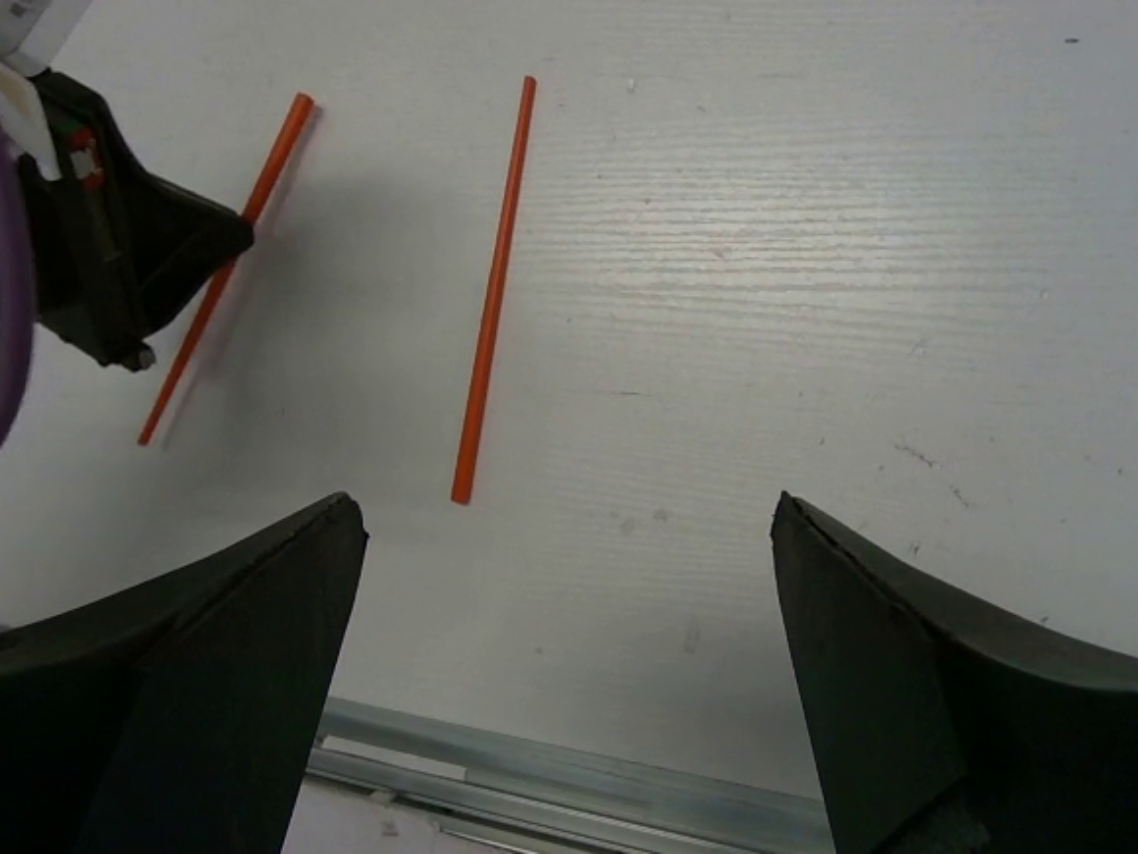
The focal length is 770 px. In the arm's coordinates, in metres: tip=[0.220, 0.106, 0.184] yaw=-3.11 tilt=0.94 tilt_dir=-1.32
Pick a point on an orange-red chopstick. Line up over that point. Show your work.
Orange-red chopstick: at (305, 103)
Spot straight below the gripper: (701, 478)
Error right in the picture ≈ -0.186 m
Error up in the picture ≈ 0.173 m
Picture right, in the arm's axes = (cos(yaw), sin(yaw)) = (cos(-3.11), sin(-3.11)) = (-1.000, -0.032)
Picture up, in the arm's axes = (-sin(yaw), cos(yaw)) = (0.032, -1.000)
Move = error right · picture right + error up · picture up = -0.186 · (-1.000, -0.032) + 0.173 · (0.032, -1.000) = (0.192, -0.167) m
Goal = tip + move = (0.220, 0.106) + (0.192, -0.167) = (0.412, -0.061) m
Distance to move = √(0.192² + (-0.167)²) = 0.254 m
Lined up before the move (within 0.02 m)? 0.254 ≥ 0.02, so no
